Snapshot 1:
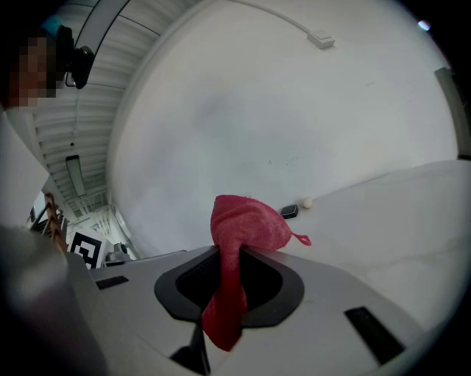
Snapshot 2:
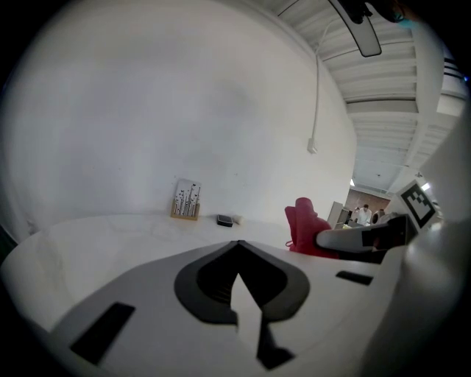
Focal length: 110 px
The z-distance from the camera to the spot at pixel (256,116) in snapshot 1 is 379 millimeters.
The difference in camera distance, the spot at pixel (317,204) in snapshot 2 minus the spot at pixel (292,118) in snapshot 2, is 329 millimeters.
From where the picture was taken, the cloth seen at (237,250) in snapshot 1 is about 96 millimeters away.
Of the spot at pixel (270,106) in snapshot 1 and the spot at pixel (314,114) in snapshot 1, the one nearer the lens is the spot at pixel (314,114) in snapshot 1.
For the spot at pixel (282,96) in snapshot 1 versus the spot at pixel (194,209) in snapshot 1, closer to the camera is the spot at pixel (282,96) in snapshot 1.
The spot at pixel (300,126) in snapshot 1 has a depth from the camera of 331 millimeters.
